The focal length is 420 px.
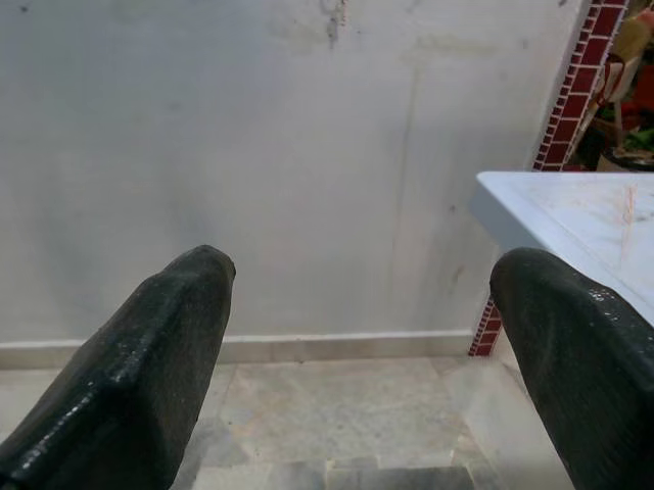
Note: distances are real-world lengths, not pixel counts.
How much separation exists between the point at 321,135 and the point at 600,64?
22.47 inches

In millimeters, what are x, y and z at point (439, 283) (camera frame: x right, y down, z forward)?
(298, 114, 1090)

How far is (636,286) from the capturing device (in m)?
0.305

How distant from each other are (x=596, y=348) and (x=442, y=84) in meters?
0.873

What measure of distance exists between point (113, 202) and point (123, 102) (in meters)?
0.214

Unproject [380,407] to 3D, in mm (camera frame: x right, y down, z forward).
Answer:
(136, 424, 1043)

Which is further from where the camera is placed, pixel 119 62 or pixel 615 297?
pixel 119 62

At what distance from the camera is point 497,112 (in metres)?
0.876

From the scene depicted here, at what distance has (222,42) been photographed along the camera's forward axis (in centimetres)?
77.5

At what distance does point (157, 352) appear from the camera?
0.203 ft

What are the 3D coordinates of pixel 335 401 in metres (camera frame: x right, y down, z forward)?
(0.022, 0.411, 1.050)

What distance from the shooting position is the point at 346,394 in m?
1.070

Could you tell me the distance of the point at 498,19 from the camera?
0.797 m

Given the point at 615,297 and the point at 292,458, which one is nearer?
the point at 615,297

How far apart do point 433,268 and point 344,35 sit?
0.593m

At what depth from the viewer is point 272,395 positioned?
1.055 m

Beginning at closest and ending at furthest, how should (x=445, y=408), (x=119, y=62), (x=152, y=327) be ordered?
(x=152, y=327) → (x=119, y=62) → (x=445, y=408)

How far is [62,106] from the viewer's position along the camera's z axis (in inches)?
31.54

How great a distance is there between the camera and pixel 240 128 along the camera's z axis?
84.4cm

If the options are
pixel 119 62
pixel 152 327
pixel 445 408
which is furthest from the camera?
pixel 445 408

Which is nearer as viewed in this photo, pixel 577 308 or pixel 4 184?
pixel 577 308

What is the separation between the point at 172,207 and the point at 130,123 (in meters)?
0.191

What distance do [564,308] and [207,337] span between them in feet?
0.221
